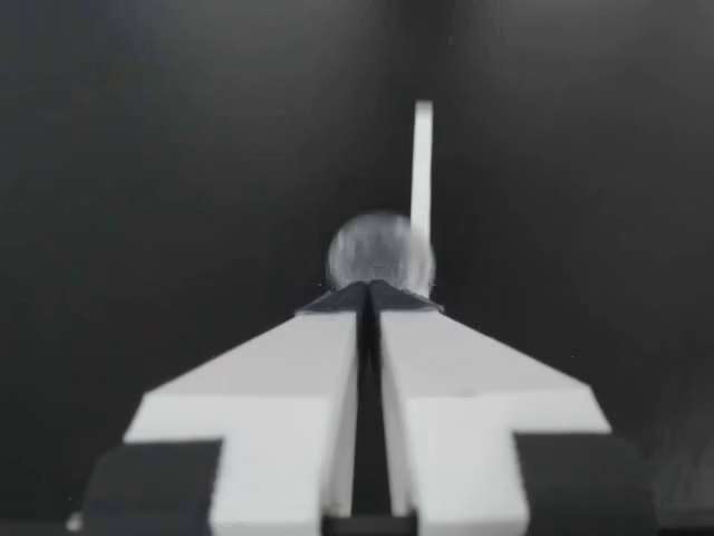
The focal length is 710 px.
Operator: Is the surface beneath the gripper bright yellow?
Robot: No, it's black or very dark.
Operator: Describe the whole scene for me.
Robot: A gripper with two pale fingers and dark tips reaches in from the bottom of the view. Just past its tips are a greyish see-through object and a thin white strip. The background is a plain dark surface with faint, blurry reflections.
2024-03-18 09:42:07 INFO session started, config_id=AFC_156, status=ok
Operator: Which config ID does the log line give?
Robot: The config ID in the log line is AFC_156.
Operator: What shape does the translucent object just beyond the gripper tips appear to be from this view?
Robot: Round.
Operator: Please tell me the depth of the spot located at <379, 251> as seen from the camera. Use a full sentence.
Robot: The distance from the camera to the spot located at <379, 251> is 28.8 cm.
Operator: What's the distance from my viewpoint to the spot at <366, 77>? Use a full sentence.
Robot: In this image, the depth of the spot at <366, 77> is roughly 40.9 cm.
